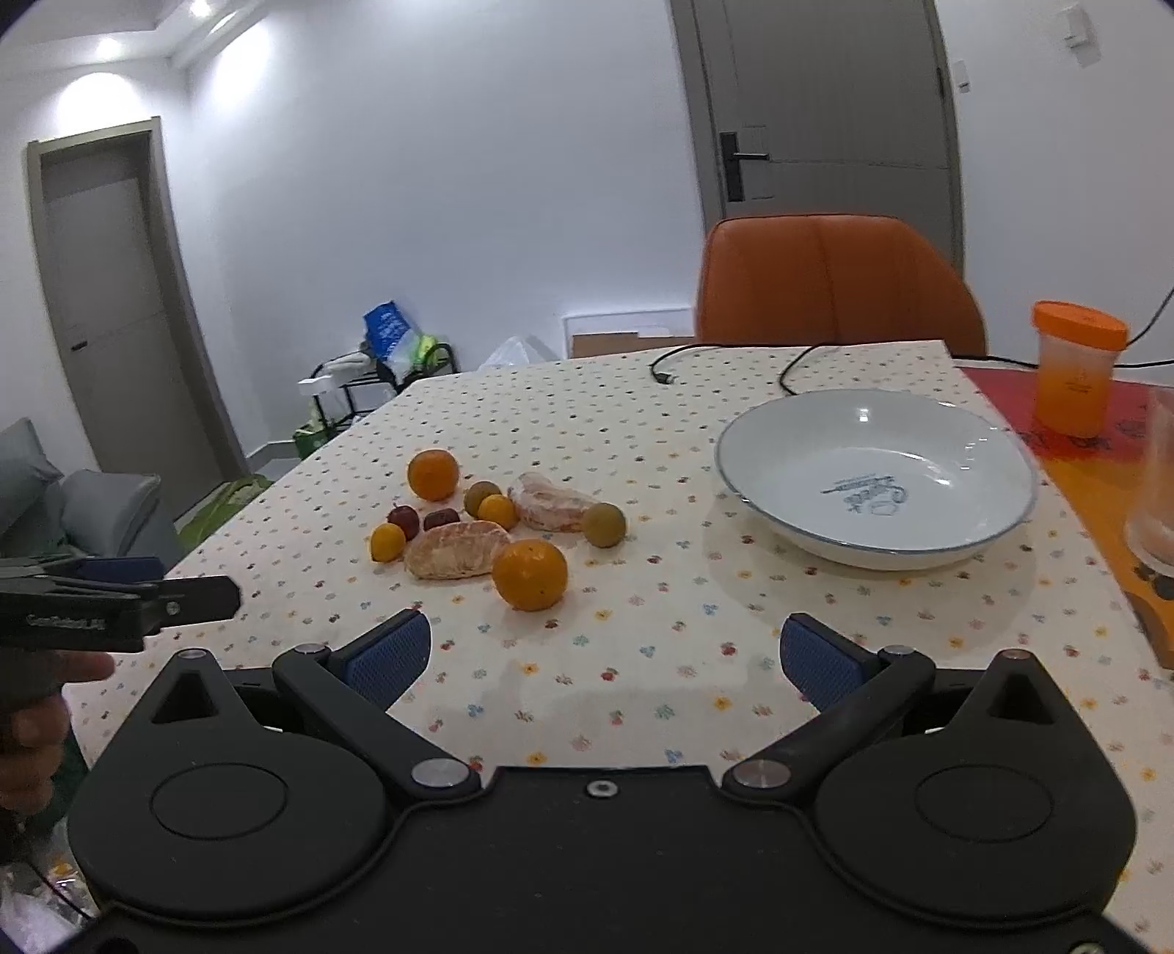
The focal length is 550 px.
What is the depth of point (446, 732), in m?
0.219
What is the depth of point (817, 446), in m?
0.374
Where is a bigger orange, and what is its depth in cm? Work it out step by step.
Pixel: (532, 568)
Opposite edges: (492, 575), (567, 575)
Span in pixels = 567 - 492 = 75 px
Physical span ≈ 3.9 cm
Distance = focal length * physical span / span in pixels = 550 * 3.9 / 75 = 28.6 cm
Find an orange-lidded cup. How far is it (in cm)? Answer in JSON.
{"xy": [1070, 382], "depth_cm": 34.0}
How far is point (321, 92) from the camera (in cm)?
159.9
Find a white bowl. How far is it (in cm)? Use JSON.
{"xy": [870, 478], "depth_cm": 34.0}
